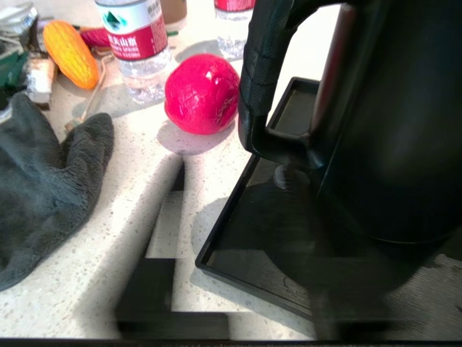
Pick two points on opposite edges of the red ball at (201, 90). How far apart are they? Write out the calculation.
True span ≈ 8.0 cm
Edges: (200, 135), (202, 53)
Span in the image = √((202 − 200)² + (135 − 53)²) = 82 px
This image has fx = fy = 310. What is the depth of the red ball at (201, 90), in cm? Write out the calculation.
Depth = focal length × true span / span in the image = 310 × 8.0 / 82 = 30.2 cm
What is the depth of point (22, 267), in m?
0.251
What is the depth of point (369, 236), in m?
0.248
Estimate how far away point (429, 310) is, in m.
0.213
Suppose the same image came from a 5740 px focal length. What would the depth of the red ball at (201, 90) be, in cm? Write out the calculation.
Depth = focal length × true span / span in the image = 5740 × 8.0 / 82 = 560.0 cm
